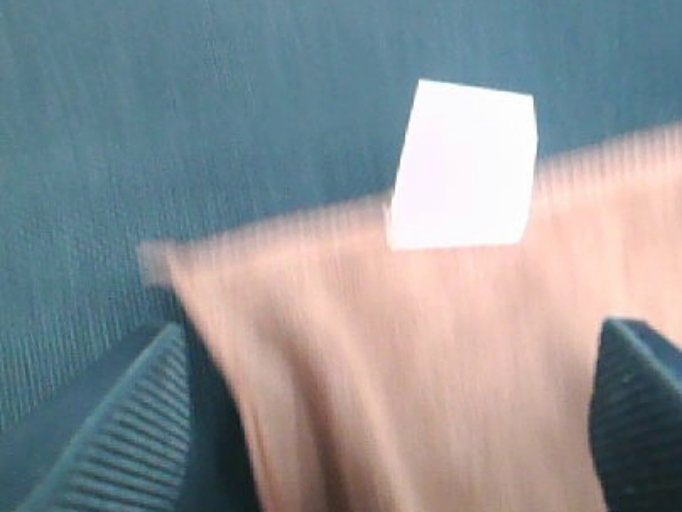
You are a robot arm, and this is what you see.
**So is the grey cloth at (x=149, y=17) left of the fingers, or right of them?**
left

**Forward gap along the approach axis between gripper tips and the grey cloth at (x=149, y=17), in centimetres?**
11.9

